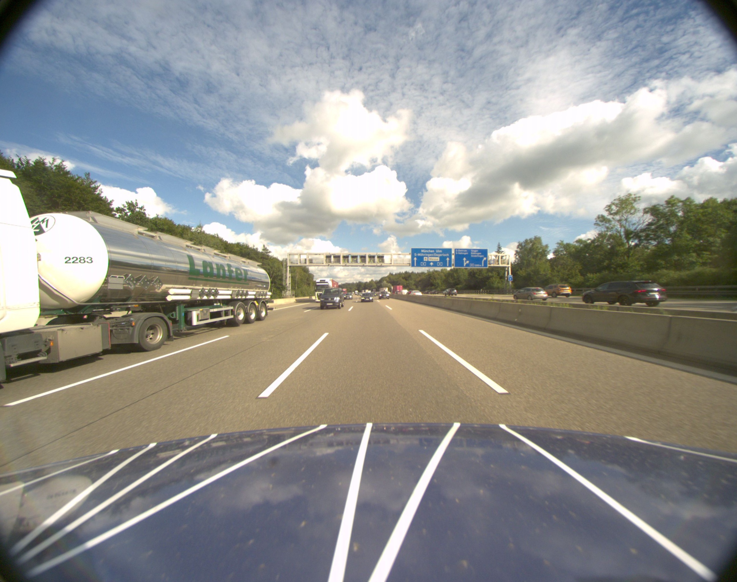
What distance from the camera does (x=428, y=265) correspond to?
55.4 m

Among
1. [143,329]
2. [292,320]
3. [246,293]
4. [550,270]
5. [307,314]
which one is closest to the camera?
[143,329]

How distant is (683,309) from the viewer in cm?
1487

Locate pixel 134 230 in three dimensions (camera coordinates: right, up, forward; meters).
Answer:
(-6.89, 1.86, 7.56)

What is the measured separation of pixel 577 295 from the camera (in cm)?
3059

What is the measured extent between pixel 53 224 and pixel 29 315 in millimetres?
2909

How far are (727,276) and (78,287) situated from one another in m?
42.8

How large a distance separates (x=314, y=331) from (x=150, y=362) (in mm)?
5507

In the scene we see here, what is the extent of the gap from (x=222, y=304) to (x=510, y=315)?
13028 millimetres

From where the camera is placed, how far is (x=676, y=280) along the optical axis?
28009mm

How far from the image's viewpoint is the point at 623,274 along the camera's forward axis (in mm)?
37761

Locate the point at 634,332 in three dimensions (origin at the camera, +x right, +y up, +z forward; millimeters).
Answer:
(6238, -903, 6108)

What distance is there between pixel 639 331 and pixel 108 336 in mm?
12604

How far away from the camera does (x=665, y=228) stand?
31.7 meters

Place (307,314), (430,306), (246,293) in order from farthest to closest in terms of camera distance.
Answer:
(430,306) > (307,314) > (246,293)

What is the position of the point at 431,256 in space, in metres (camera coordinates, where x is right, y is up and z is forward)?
(13.11, 8.03, 55.36)

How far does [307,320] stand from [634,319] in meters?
13.5

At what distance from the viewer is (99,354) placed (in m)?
6.05

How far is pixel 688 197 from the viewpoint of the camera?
99.9 feet

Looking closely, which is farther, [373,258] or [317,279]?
[373,258]

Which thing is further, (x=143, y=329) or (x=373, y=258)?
(x=373, y=258)

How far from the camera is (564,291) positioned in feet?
102

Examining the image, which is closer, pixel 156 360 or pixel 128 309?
pixel 156 360
